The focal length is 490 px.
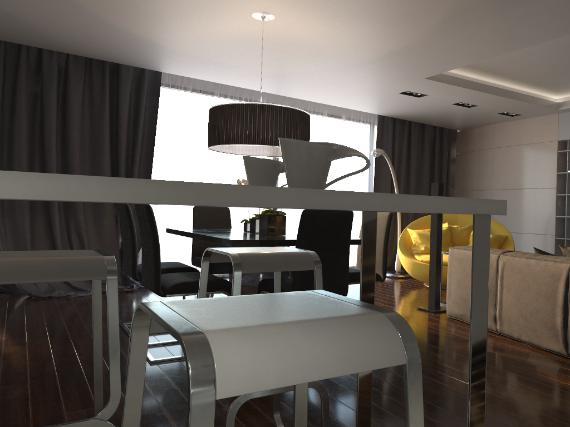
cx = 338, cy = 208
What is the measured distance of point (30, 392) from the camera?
2.45 meters

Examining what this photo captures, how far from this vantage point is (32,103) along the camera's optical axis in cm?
510

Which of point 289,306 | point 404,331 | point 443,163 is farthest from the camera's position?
point 443,163

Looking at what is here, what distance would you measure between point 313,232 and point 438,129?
6.36 metres

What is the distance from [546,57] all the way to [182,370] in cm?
475

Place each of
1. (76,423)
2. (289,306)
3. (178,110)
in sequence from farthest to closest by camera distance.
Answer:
(178,110) → (76,423) → (289,306)

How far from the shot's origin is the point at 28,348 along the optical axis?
318 centimetres

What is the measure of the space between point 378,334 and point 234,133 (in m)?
3.03

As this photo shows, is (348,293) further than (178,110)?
No

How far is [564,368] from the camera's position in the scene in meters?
3.11

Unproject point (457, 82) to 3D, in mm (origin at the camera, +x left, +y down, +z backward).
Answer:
(-1431, -1523, -5882)

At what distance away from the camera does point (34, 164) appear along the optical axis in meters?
5.12

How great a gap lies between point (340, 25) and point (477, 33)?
1162 mm

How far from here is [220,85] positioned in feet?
21.7

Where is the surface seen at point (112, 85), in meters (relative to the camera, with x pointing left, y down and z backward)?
(2.60, -1.42, -5.64)

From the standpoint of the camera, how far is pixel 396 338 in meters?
0.72

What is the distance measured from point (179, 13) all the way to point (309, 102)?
3.71m

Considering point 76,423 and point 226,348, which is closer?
point 226,348

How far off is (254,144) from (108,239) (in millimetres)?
3021

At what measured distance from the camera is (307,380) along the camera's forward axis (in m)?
0.63

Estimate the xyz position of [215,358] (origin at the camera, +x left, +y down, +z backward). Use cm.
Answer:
(15, 18, -58)

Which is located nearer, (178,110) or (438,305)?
(438,305)

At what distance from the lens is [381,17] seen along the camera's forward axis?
387 centimetres
